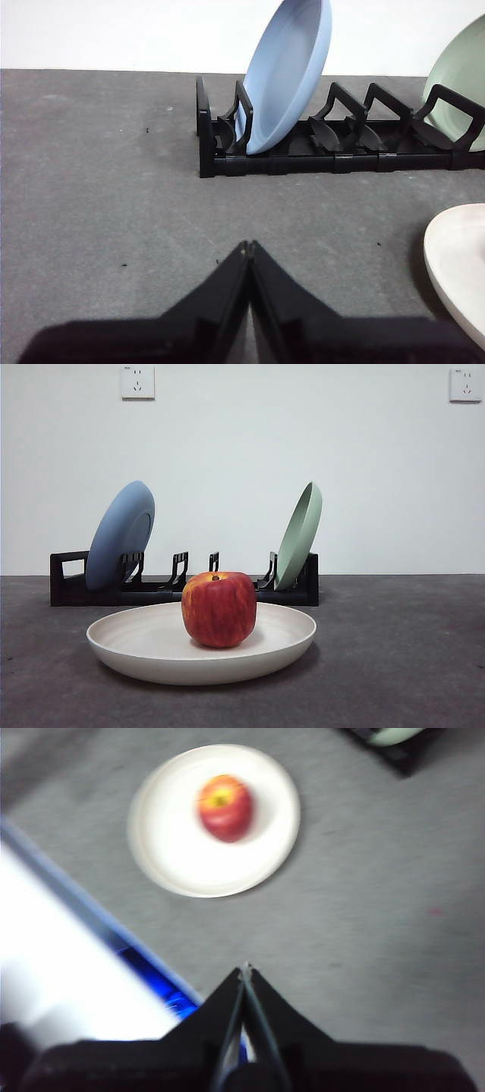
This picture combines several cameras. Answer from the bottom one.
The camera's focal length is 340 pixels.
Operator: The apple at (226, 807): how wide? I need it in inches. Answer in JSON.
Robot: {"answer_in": 2.6}
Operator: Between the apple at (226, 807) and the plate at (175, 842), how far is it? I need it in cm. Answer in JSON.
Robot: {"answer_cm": 9.3}
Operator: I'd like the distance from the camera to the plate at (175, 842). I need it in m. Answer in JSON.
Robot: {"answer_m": 0.435}
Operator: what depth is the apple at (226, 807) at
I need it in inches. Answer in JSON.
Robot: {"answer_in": 14.9}
